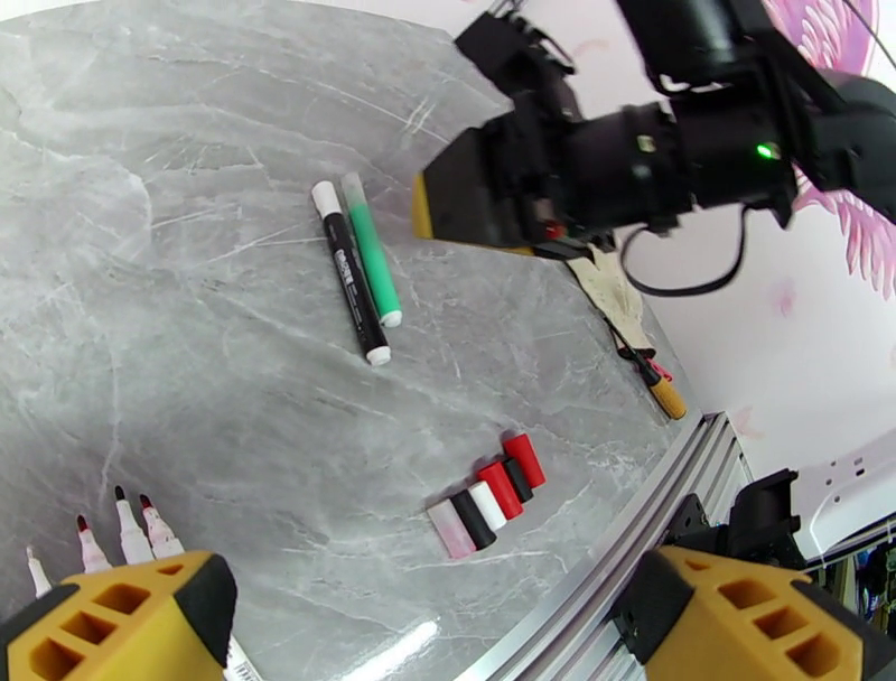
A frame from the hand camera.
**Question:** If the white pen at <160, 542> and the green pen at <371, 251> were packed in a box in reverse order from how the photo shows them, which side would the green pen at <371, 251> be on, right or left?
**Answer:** Left.

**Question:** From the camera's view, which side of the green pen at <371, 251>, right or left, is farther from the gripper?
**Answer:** Left.

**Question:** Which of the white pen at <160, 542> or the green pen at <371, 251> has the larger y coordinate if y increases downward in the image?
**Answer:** The white pen.

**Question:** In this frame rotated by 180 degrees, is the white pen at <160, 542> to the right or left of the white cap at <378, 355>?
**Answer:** Right.

